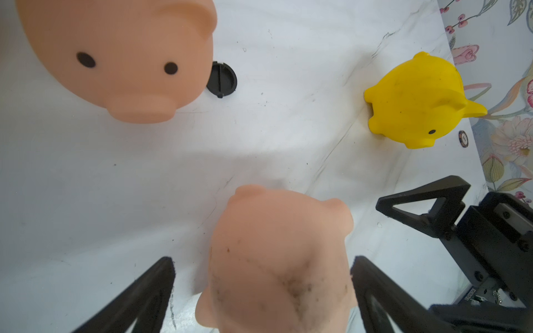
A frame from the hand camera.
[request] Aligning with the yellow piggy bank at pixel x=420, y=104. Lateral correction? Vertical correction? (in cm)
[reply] right 19.5 centimetres, up 4.3 centimetres
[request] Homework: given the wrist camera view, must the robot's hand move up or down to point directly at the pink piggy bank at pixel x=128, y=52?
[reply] up
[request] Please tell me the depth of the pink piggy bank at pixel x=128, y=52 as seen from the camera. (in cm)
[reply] 9.2 centimetres
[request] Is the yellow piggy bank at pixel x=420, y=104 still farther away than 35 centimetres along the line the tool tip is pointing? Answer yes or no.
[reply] no
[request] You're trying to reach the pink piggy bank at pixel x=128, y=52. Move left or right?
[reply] left
